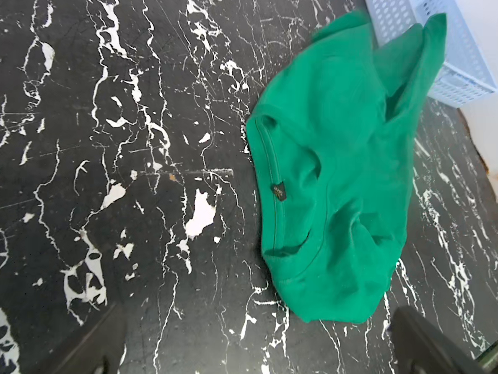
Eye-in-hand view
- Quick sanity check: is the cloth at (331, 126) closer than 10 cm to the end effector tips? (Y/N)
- N.
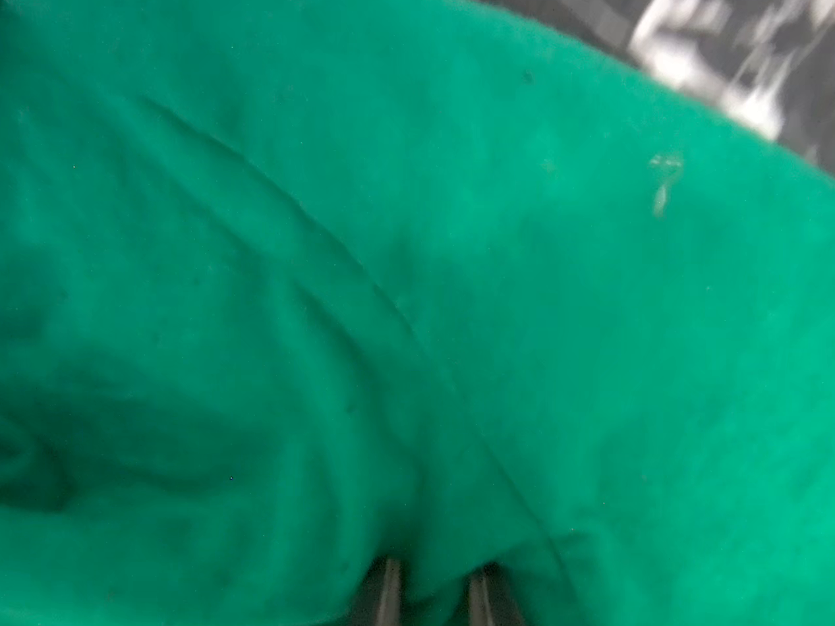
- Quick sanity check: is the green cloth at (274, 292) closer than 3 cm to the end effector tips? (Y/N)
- N.
